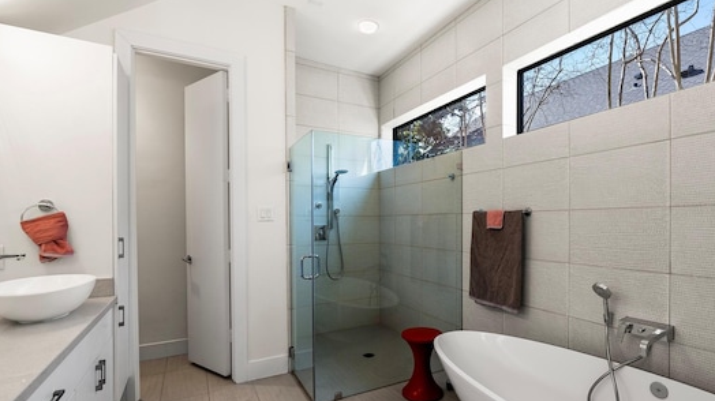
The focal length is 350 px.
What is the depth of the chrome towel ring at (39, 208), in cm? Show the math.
Endpoints: (19, 217), (55, 205)
Actual span ≈ 19.4 cm
Span in the image = √((55 − 19)² + (217 − 205)²) = 38 px
Distance = focal length × actual span ÷ span in the image = 350 × 19.4 ÷ 38 = 178.7 cm
